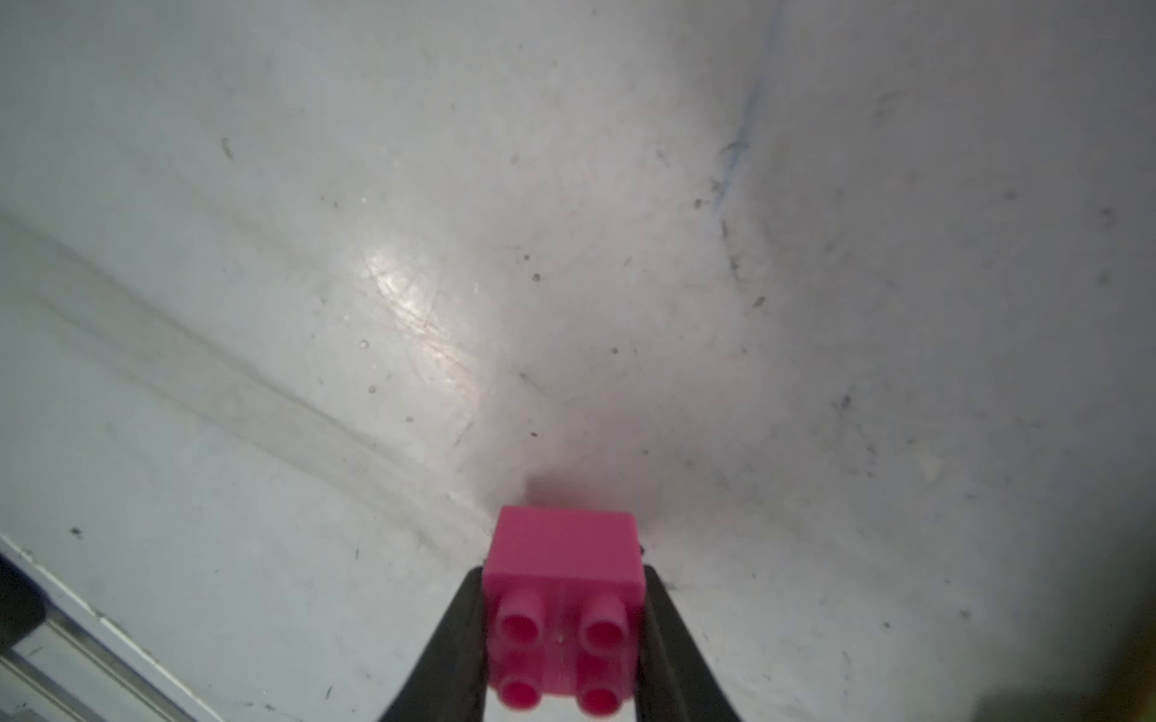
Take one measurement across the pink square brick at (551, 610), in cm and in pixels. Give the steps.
Real size: about 3.0 cm
Opposite edges: (486, 606), (640, 616)
Size in pixels = sqrt((640 - 486)^2 + (616 - 606)^2) = 154 px
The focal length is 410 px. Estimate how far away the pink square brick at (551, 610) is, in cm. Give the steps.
Depth = focal length * real size / size in pixels = 410 * 3.0 / 154 = 8.0 cm
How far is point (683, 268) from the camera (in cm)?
8.7
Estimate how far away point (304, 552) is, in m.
0.111
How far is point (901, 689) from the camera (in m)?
0.119
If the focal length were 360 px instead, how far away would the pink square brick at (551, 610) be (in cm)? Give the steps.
Depth = focal length * real size / size in pixels = 360 * 3.0 / 154 = 7.0 cm
